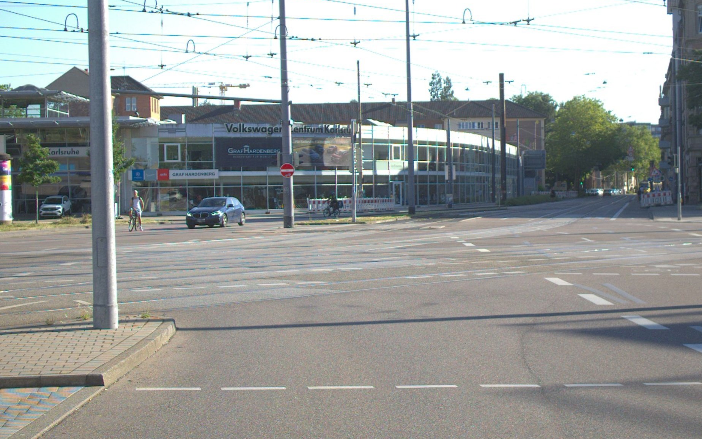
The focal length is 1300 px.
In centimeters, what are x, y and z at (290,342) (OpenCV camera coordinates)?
(-64, 129, 1371)

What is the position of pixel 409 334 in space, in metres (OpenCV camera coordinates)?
(0.66, 1.28, 14.64)

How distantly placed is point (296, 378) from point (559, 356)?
3.09 m

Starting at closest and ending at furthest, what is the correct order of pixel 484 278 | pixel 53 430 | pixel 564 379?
pixel 53 430, pixel 564 379, pixel 484 278

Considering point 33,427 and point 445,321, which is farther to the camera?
point 445,321

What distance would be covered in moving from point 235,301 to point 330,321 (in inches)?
108

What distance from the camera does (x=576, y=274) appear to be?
76.7 feet

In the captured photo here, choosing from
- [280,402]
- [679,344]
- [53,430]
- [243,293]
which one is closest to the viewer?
[53,430]

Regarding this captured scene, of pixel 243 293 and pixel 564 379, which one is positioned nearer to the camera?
pixel 564 379

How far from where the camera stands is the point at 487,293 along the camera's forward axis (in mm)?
19759

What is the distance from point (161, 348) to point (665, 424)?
17.1 feet

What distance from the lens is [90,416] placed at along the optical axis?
29.8 feet

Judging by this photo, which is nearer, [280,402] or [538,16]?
[280,402]

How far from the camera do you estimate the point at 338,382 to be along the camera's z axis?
35.6 ft

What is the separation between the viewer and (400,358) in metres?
12.6

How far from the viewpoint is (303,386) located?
1069 cm

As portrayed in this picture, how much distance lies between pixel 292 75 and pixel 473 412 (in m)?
46.2

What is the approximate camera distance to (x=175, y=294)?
19688 millimetres

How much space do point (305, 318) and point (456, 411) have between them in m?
6.86

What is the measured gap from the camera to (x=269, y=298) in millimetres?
18869

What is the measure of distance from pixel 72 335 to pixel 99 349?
4.33ft

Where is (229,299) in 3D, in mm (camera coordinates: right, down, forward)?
(-1739, 1135, 18676)

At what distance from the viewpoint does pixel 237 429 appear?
8598mm
